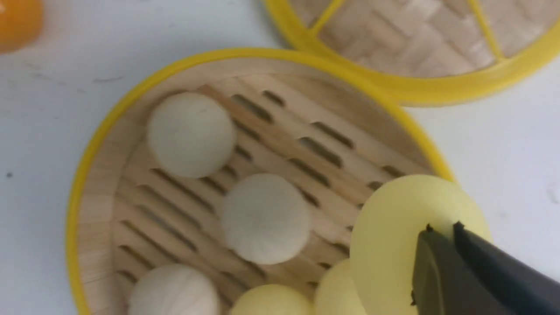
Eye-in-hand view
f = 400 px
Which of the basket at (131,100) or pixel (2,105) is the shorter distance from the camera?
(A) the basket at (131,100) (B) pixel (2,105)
A
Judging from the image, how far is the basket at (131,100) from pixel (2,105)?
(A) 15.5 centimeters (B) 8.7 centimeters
A
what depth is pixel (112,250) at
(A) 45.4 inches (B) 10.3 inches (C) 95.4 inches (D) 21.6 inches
B
